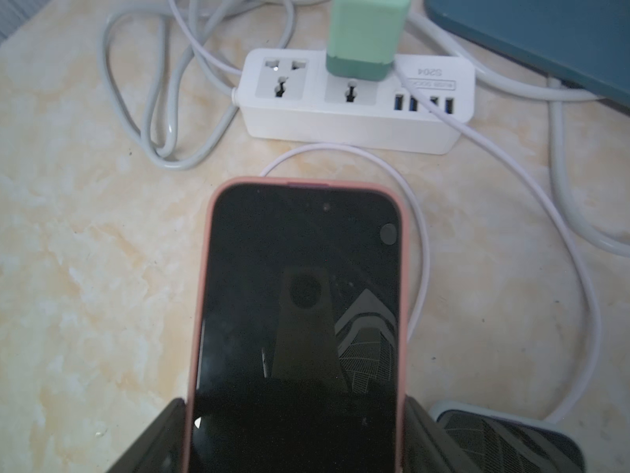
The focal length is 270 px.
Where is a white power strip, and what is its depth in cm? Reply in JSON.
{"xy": [299, 104], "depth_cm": 18.3}
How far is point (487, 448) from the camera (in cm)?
14.3
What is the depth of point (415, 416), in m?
0.082
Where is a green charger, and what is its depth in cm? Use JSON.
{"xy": [367, 23], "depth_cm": 14.8}
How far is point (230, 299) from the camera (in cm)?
8.7
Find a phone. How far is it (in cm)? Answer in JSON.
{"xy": [262, 340], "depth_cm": 8.6}
